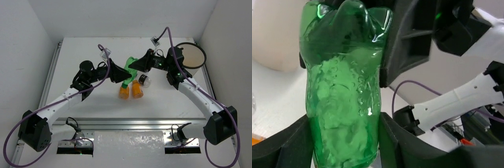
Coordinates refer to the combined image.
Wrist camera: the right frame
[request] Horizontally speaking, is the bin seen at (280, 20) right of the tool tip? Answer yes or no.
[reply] No.
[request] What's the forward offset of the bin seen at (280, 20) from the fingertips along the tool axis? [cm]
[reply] About 30.2cm along the axis.
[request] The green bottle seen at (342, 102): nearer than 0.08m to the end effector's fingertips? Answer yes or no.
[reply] Yes.
